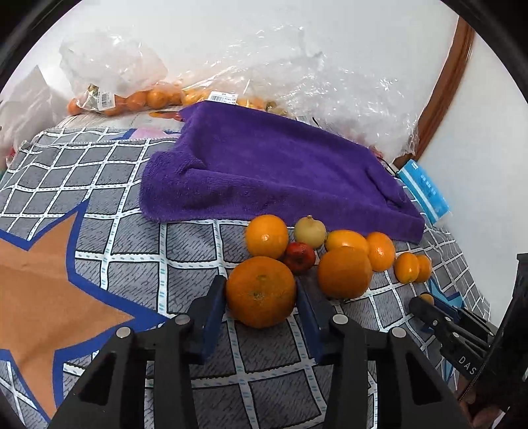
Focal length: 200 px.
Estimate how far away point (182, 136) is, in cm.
17.4
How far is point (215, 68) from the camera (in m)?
0.280
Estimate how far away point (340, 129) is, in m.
0.358
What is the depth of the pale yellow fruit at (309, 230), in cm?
16.4
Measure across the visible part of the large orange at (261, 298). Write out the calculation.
True span: about 4.0 cm
Endpoints: (256, 256), (265, 327)
Apparent span = sqrt((265 - 256)^2 + (327 - 256)^2) = 72 px
